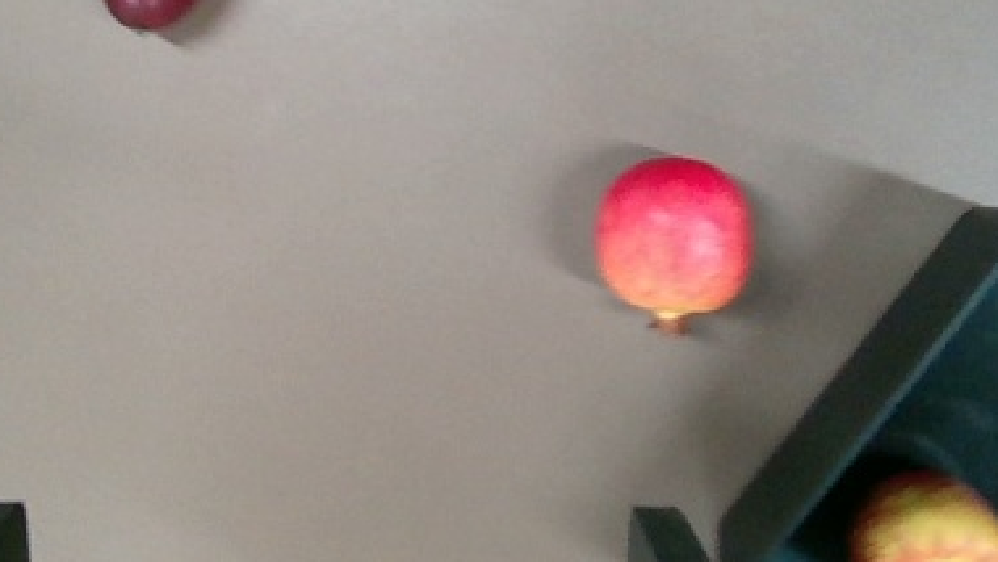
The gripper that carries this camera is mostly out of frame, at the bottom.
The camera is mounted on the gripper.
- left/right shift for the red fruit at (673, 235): right: 13.9cm
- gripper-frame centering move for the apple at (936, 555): right: 25.7cm; down: 13.6cm
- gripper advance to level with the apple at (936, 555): 28.4cm
